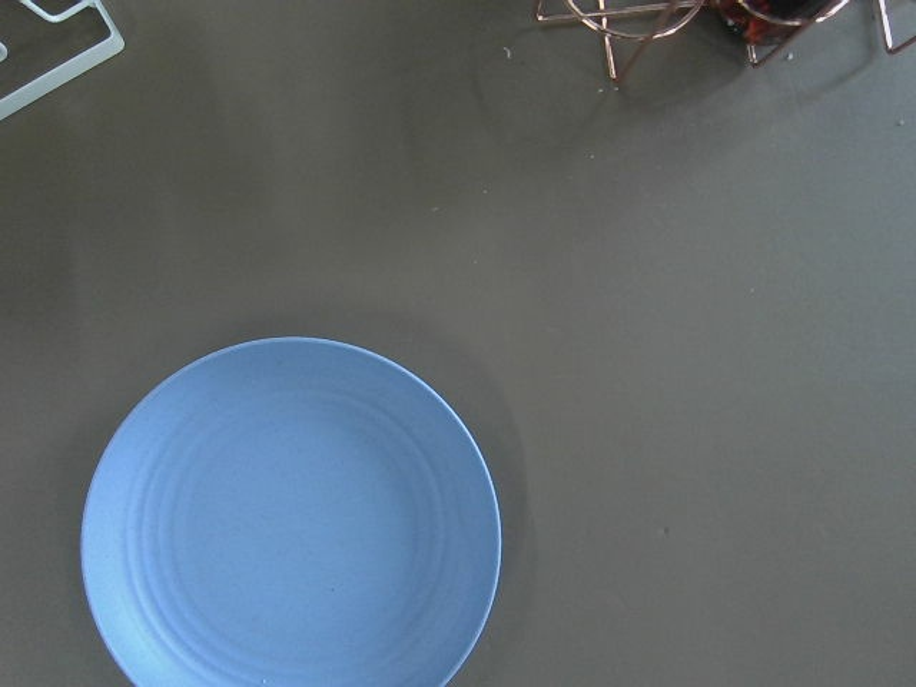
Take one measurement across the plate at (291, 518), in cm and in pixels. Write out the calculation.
Real size: about 22.3 cm
Opposite edges: (85, 512), (497, 512)
Size in pixels = 497 - 85 = 412 px
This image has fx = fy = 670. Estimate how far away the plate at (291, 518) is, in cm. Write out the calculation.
Depth = focal length * real size / size in pixels = 670 * 22.3 / 412 = 36.3 cm
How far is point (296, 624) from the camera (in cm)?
38.5
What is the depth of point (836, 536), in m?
0.404
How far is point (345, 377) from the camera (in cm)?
37.6
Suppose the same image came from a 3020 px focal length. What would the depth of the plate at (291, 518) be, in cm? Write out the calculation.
Depth = focal length * real size / size in pixels = 3020 * 22.3 / 412 = 163.5 cm
